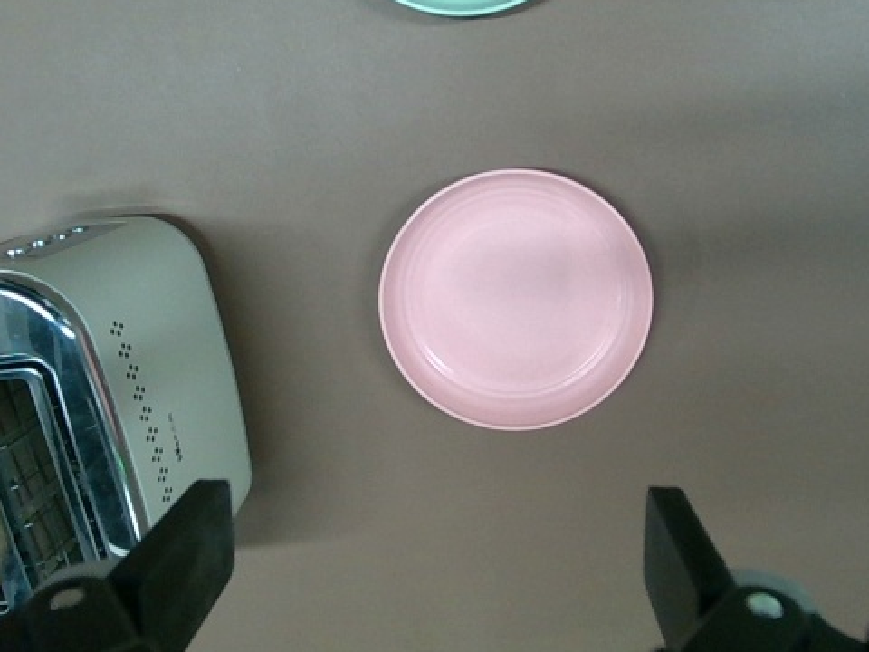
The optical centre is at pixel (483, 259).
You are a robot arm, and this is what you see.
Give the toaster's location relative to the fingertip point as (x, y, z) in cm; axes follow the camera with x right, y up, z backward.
(-20.5, 1.5, -19.4)
